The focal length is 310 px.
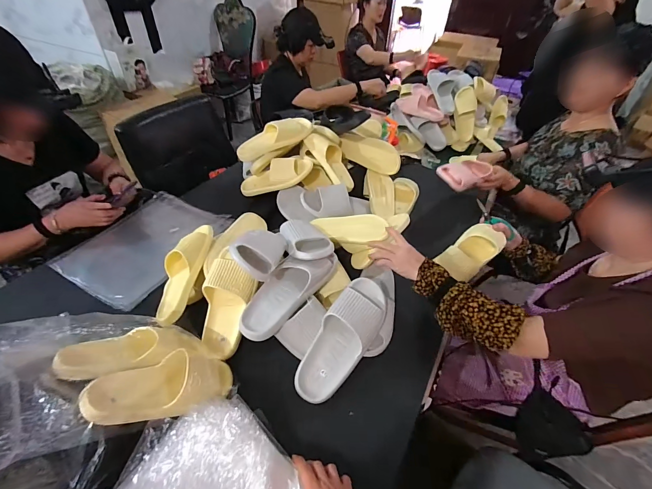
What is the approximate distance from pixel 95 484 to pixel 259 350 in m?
0.315

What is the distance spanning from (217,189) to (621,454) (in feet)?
6.380

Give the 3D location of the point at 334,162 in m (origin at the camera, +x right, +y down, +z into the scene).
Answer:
(0.028, -0.276, 1.054)

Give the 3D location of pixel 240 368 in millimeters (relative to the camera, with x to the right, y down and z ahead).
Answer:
(-180, 260, 653)

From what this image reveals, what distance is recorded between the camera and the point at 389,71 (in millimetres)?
2502

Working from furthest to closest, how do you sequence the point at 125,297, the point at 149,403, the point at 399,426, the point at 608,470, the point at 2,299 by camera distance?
the point at 608,470 > the point at 2,299 > the point at 125,297 > the point at 399,426 > the point at 149,403

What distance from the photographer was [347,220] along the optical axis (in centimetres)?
85.2

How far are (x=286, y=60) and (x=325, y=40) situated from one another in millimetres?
232

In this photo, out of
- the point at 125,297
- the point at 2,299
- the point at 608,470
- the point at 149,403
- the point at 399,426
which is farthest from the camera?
the point at 608,470

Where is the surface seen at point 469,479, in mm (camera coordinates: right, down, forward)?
(366, 599, 796)

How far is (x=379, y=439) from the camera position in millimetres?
586

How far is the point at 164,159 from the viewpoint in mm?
1352

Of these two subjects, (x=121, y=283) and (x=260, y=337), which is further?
(x=121, y=283)

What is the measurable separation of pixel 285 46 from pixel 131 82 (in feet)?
4.236

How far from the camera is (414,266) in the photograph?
743mm

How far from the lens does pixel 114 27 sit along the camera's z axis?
203.5 cm

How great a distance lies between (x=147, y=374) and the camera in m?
0.533

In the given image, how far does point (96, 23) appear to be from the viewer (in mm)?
1920

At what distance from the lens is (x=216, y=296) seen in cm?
69.0

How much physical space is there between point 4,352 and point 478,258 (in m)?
0.987

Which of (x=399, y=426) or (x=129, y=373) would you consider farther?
(x=399, y=426)

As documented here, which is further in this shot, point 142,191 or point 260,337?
point 142,191

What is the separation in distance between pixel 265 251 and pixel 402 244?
33.3 centimetres
